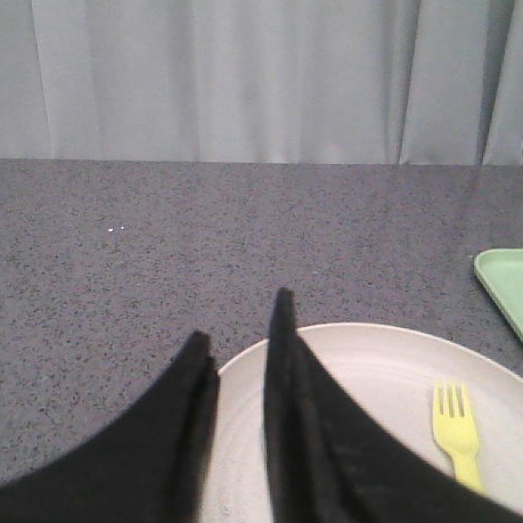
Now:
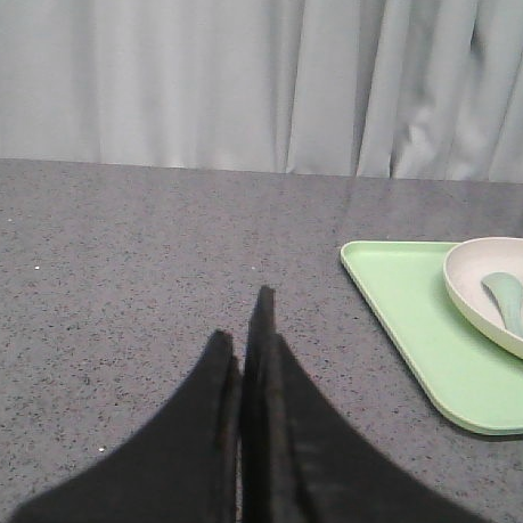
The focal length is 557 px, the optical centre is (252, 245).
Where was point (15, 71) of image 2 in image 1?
[112, 70]
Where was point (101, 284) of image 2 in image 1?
[204, 304]
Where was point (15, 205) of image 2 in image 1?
[115, 213]
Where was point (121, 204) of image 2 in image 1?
[222, 208]
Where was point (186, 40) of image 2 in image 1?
[289, 24]
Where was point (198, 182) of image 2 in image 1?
[303, 180]
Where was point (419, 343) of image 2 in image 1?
out of view
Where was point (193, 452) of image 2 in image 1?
on the gripper
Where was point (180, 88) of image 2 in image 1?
[282, 77]
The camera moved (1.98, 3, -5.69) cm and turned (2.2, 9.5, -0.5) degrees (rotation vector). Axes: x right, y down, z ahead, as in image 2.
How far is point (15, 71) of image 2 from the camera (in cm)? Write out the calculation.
Match in image 1: (112, 70)
Lens distortion: small
Without the rotation = (112, 70) rotated by (-2.2, -9.5, 0.5) degrees = (12, 82)
Parallax in y = 82 - 71 = 11 px
Pixels from centre = 82 - 245 = -163 px
Depth = (focal length × move down - pixels from centre × move ahead) / parallax = (557 × 3 - (-163) × (-5.69)) / 11 = (1671 - 927.47) / 11 = 743.53 / 11 = 67.6 cm
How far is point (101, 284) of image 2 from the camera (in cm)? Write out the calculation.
Match in image 1: (204, 304)
Lens distortion: small
Without the rotation = (204, 304) rotated by (-2.2, -9.5, 0.5) degrees = (108, 327)
Parallax in y = 327 - 284 = 43 px
Pixels from centre = 327 - 245 = 82 px
Depth = (focal length × move down - pixels from centre × move ahead) / parallax = (557 × 3 - 82 × (-5.69)) / 43 = (1671 - (-466.58)) / 43 = 2137.58 / 43 = 49.7 cm
